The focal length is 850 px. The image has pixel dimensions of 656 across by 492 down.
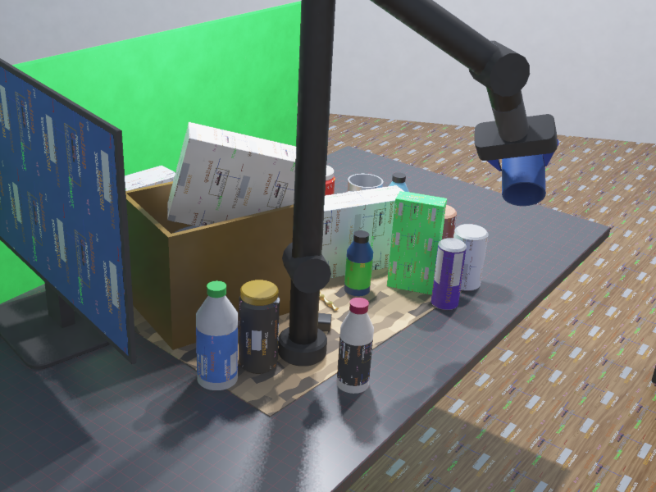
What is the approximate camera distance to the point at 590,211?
3592 mm

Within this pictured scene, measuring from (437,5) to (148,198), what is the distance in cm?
64.4

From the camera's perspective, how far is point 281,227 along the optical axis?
1.498 m

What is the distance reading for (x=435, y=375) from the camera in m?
1.447

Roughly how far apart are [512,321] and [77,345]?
2.628ft

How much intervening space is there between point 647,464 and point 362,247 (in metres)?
1.110

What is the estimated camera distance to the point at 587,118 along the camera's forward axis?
4.368 m

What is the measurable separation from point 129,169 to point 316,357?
0.768 metres

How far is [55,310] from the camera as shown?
4.914ft

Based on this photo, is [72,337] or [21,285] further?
[21,285]

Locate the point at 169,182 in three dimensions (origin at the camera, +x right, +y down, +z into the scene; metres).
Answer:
(-0.292, -0.117, 1.560)

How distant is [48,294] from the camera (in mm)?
1502

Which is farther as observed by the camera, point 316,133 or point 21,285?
point 21,285

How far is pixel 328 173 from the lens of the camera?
6.396 ft

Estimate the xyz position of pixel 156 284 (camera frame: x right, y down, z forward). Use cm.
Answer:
(-29.6, 6.6, 146.3)

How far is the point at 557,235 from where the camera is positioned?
1.954 metres

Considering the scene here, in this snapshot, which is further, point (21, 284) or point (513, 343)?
point (513, 343)
